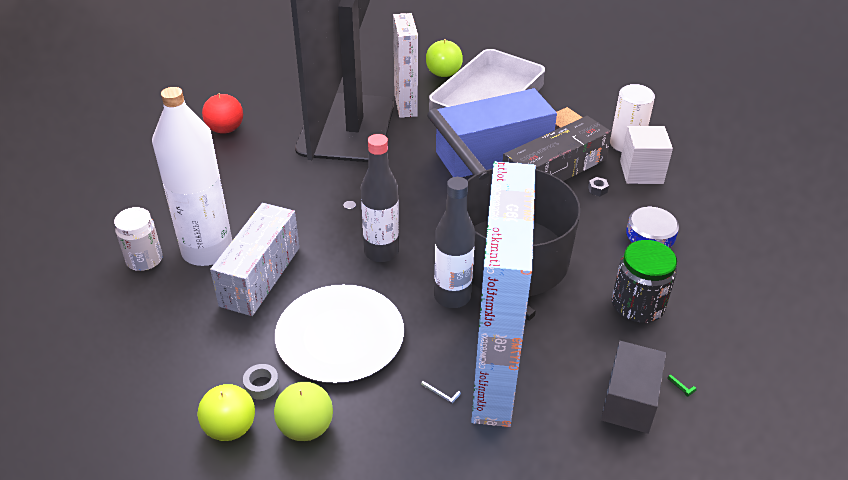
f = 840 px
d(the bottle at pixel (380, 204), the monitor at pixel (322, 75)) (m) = 0.3
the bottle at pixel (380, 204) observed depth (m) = 1.3
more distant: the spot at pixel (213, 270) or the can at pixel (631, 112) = can at pixel (631, 112)
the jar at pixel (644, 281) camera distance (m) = 1.3
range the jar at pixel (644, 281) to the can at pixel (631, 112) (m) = 0.4
